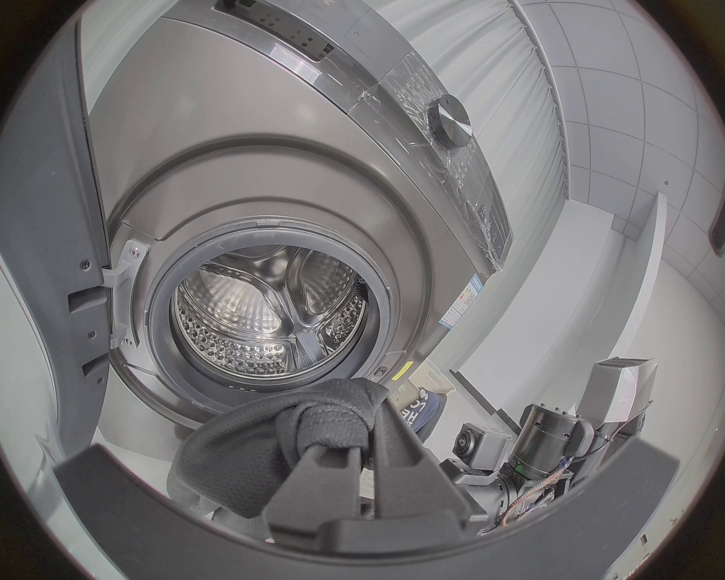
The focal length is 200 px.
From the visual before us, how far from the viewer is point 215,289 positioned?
0.425 meters

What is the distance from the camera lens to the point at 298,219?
0.174 meters

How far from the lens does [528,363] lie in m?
1.660

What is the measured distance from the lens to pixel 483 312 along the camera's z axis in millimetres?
1769

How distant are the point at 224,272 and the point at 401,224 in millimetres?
436

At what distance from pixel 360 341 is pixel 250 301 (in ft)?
1.100

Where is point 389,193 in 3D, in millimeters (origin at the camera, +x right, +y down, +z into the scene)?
(29, -103, 194)

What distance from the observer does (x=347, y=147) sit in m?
0.150

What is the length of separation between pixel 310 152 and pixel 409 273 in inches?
7.54

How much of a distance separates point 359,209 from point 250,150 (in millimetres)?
117

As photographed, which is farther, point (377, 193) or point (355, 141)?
point (377, 193)

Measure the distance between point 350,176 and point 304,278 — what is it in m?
0.384

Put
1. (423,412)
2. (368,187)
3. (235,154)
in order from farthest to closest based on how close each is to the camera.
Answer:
(423,412)
(368,187)
(235,154)

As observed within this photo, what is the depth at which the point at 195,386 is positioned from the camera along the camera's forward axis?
21.2cm

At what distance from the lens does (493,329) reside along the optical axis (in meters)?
2.048

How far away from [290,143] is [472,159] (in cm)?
22.6

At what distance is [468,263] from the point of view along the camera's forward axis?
302 millimetres

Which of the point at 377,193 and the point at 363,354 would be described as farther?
the point at 363,354

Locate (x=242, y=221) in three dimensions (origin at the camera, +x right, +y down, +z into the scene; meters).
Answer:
(-0.105, -0.060, 0.150)

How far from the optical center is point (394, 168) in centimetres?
17.6

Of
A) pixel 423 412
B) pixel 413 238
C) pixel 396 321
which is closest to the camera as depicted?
pixel 413 238

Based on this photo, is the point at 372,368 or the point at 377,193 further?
the point at 372,368

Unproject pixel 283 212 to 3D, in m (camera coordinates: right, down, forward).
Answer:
(-0.072, -0.071, 0.166)
